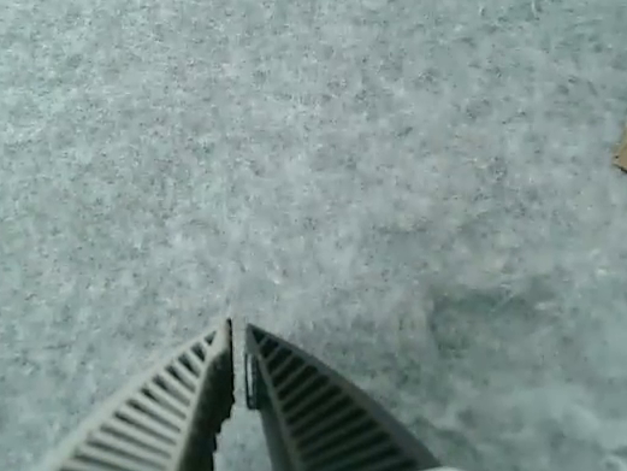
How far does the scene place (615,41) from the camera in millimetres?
235

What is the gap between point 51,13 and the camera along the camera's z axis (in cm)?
24.8

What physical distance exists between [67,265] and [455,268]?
0.138 m

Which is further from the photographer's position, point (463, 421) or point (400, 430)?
point (463, 421)

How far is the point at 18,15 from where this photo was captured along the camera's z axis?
24.9 centimetres

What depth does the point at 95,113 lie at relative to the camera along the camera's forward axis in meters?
0.222

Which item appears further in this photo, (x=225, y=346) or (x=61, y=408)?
(x=61, y=408)

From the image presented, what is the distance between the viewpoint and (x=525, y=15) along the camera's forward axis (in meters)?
0.242

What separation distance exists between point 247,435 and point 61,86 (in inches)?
6.46

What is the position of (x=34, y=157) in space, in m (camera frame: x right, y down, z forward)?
(-0.111, -0.031, 0.213)

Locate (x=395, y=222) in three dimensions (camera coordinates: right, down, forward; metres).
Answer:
(0.030, -0.005, 0.199)

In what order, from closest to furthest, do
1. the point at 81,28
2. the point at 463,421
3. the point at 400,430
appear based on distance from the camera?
the point at 400,430, the point at 463,421, the point at 81,28

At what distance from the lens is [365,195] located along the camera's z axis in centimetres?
20.3

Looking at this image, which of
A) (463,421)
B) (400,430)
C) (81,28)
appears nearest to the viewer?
(400,430)

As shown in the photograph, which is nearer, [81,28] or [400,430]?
[400,430]

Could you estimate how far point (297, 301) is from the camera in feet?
0.608

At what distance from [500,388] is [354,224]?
7.2 cm

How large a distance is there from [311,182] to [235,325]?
0.201 feet

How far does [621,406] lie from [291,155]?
139 mm

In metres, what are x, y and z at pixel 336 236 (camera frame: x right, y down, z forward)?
(0.008, 0.000, 0.196)

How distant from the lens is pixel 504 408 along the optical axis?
0.172m

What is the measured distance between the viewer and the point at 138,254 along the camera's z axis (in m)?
0.193

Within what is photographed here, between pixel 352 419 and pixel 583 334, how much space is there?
12.1cm
